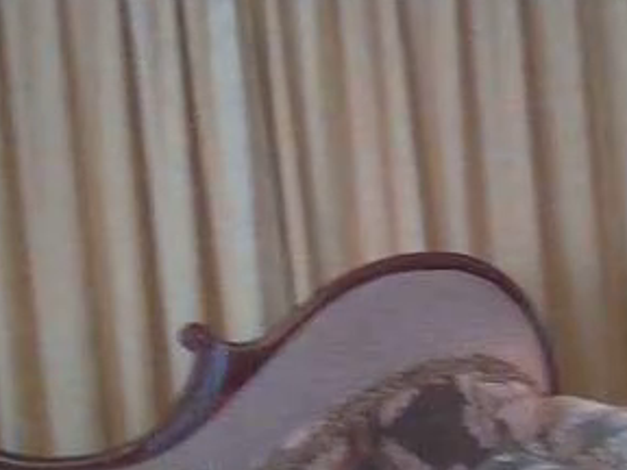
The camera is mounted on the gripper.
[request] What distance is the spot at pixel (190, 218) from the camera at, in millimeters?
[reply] 2426 mm
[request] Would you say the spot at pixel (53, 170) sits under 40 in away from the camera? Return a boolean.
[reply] False
